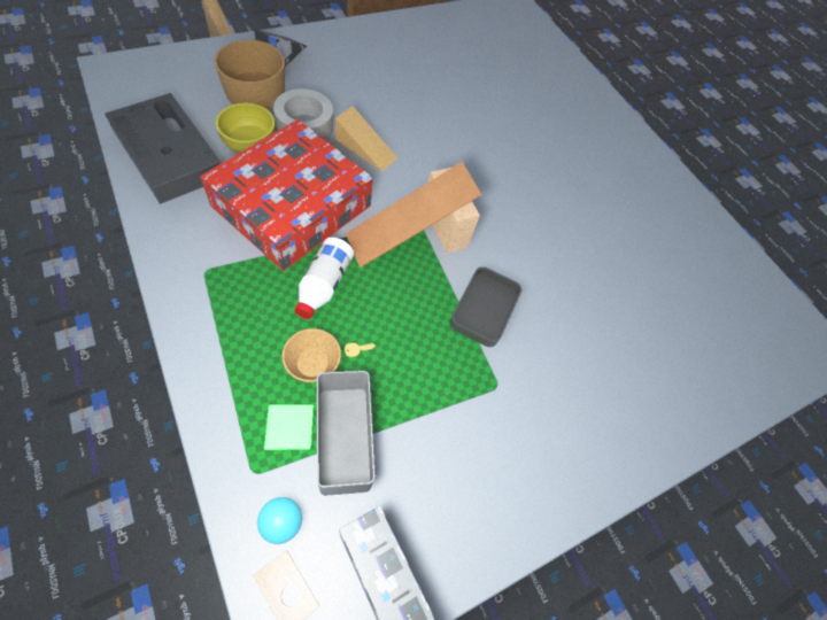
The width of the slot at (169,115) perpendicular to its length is 2.8 cm.
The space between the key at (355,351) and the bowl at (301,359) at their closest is 2.4 cm.
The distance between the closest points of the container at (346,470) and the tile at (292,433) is 0.9 cm.
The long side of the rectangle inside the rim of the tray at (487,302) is 12.5 cm.
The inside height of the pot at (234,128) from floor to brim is 4.2 cm.
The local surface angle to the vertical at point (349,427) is 90°.
